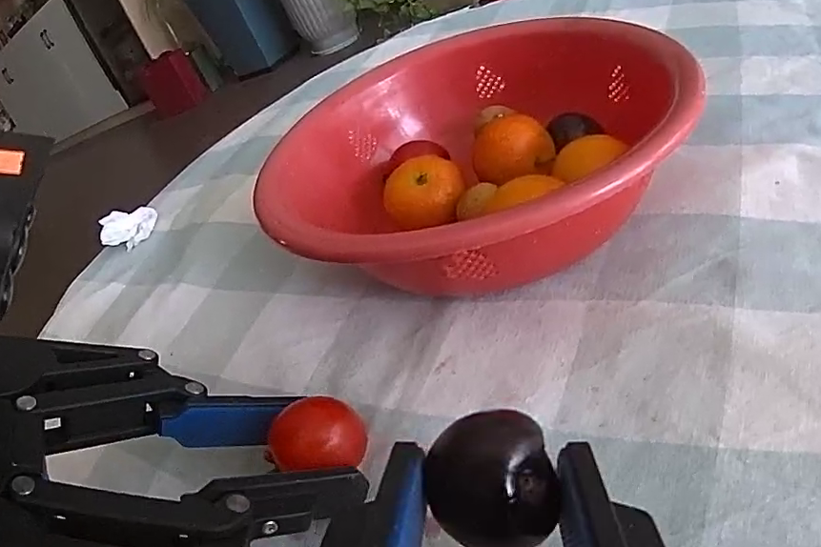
> Left or right: which way does the large red tomato at pixel column 319, row 431 travel to reach the red bowl at pixel column 631, row 78 in this shot? Answer in JSON.
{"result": "right"}
> Compared with the red bowl at pixel column 631, row 78, is the large red tomato at pixel column 319, row 431 down or up in the picture? Answer in JSON.
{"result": "down"}
> Do you think the large red tomato at pixel column 319, row 431 is narrow enough for the gripper fingers if they open to 0.04 m? Answer in JSON.
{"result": true}
